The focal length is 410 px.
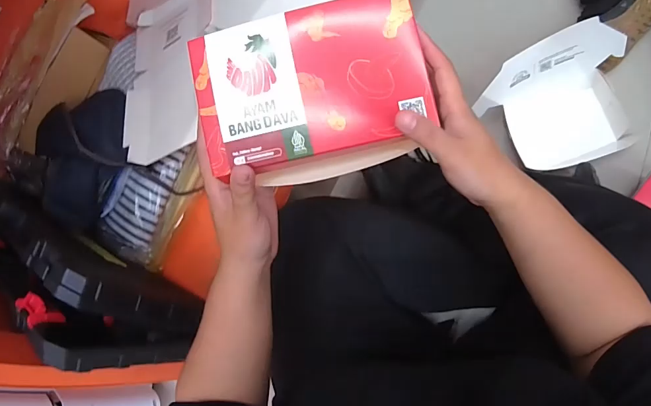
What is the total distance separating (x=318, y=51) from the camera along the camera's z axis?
0.275 meters

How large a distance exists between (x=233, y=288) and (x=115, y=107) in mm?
406

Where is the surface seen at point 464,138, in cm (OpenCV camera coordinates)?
(9.8, -4.4, 27.4)

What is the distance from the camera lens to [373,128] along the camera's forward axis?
0.926 feet

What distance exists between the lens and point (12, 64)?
67.2 cm

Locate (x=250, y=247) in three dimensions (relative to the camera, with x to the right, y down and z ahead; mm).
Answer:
(-61, 37, 329)

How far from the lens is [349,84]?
10.91 inches

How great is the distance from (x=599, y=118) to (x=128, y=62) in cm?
81.5

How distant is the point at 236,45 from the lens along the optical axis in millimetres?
280

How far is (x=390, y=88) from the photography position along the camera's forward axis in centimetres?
27.5

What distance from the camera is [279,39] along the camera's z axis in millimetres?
276

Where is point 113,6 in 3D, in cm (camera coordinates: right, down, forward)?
(-56.1, -48.5, 86.1)

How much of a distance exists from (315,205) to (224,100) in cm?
24.8

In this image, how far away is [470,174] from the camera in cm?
27.6

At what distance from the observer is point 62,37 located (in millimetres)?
598
